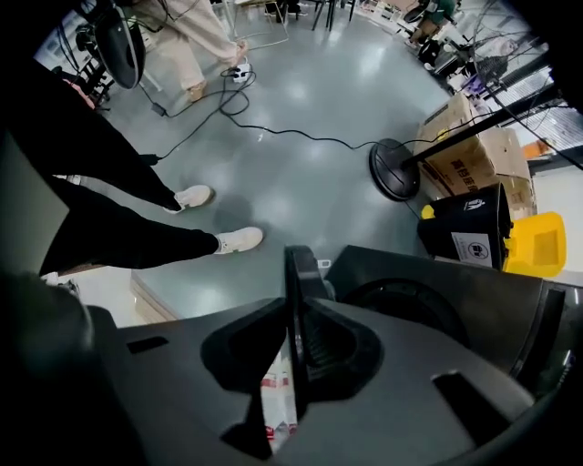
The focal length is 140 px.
**Question:** Depth of the point at [358, 131] from the viewer, in cm? Round it. Leave out the unit.
**Answer:** 71

**Question:** What depth does the camera see the point at [226, 226] at, in cm? Round it. Leave out the unit.
**Answer:** 66

**Question:** What depth would a depth sensor at the camera report for the point at [393, 175], in cm? Round it. Leave out the unit.
**Answer:** 68

**Question:** Which is at less depth: the point at [391, 241] or the point at [178, 264]?
**Answer:** point at [178, 264]

**Question:** Could you estimate how far the point at [199, 266] is from the camera, in cm? Round it. Leave out the unit.
**Answer:** 64

